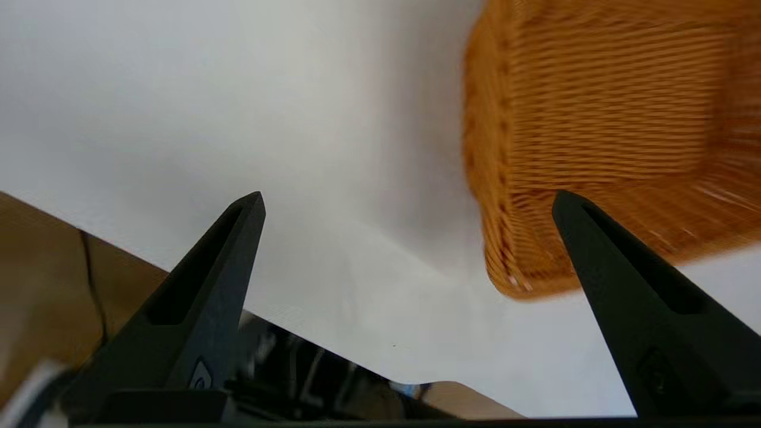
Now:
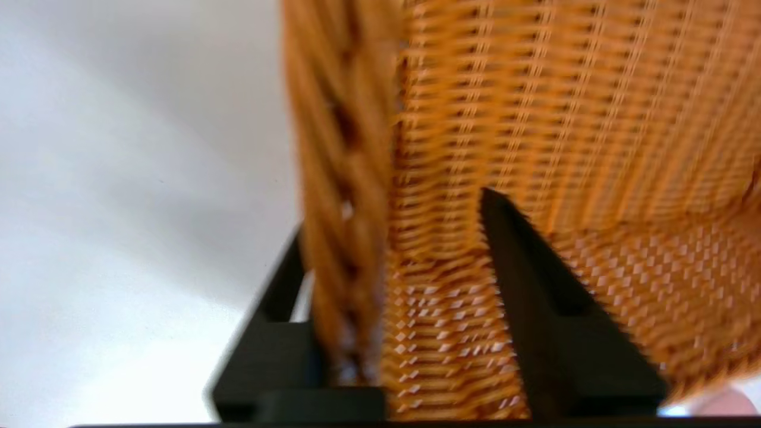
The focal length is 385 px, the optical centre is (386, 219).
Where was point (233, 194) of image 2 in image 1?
[415, 150]
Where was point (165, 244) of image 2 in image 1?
[377, 179]
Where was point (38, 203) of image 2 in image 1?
[327, 147]
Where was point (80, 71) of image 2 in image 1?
[364, 79]
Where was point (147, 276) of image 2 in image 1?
[362, 202]
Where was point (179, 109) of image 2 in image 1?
[400, 99]
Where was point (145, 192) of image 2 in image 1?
[375, 145]
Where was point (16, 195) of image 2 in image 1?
[320, 142]
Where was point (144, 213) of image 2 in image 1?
[371, 158]
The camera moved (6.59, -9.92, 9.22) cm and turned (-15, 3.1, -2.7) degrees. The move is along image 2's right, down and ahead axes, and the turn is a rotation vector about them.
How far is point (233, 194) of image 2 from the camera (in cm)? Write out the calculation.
Match in image 1: (415, 150)
Lens distortion: small
Corrected for the turn = (415, 150) rotated by (15, -3.1, 2.7) degrees = (402, 40)
Shift in x = 402 − 233 = 169 px
Pixels from centre = 402 − 386 = 16 px
Depth = (focal length × move right − pixels from centre × move ahead) ÷ shift = (385 × 6.59 − 16 × 9.22) ÷ 169 = (2537.15 − 147.52) ÷ 169 = 2389.63 ÷ 169 = 14.1 cm
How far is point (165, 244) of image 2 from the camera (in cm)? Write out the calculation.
Match in image 1: (377, 179)
Lens distortion: small
Corrected for the turn = (377, 179) rotated by (15, -3.1, 2.7) degrees = (359, 71)
Shift in x = 359 − 165 = 194 px
Pixels from centre = 359 − 386 = -27 px
Depth = (focal length × move right − pixels from centre × move ahead) ÷ shift = (385 × 6.59 − (-27) × 9.22) ÷ 194 = (2537.15 − (-248.94)) ÷ 194 = 2786.09 ÷ 194 = 14.4 cm
